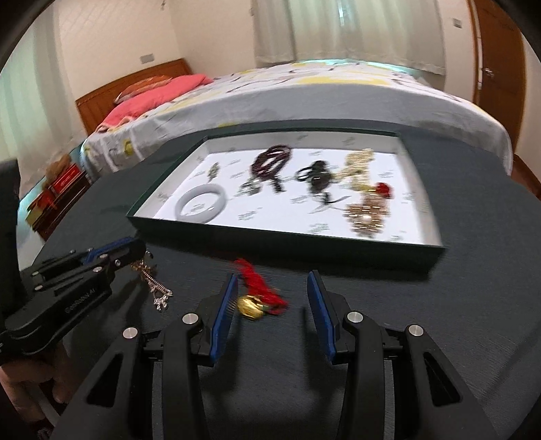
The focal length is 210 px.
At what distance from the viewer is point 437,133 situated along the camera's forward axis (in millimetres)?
348

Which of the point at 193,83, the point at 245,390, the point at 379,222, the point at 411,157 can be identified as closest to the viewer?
the point at 245,390

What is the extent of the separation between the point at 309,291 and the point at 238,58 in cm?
219.2

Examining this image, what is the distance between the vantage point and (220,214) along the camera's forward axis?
23.4 centimetres

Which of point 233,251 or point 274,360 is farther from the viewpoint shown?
point 233,251

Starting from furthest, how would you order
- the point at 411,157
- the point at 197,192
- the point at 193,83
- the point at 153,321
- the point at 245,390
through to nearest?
1. the point at 193,83
2. the point at 197,192
3. the point at 411,157
4. the point at 153,321
5. the point at 245,390

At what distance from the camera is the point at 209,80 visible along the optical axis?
1.380m

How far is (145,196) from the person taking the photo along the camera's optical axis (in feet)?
0.805

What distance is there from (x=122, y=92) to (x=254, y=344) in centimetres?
177.5

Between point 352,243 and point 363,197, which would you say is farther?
point 363,197

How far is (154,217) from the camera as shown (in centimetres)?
25.8

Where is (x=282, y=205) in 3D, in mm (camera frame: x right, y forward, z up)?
(13, 224, 15)

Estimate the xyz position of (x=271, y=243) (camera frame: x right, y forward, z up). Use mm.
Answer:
(1, 160, -18)

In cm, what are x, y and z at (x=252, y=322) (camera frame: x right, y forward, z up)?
(-1.3, 14.0, -7.5)

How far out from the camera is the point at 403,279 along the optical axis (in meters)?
0.137

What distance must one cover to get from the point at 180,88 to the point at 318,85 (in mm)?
1226

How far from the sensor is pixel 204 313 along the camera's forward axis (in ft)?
0.270

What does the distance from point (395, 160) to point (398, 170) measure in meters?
0.028

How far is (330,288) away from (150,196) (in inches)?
9.79

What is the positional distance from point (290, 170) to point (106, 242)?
0.964ft

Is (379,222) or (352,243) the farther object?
(379,222)

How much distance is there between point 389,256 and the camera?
13.2cm

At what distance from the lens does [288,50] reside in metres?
1.370
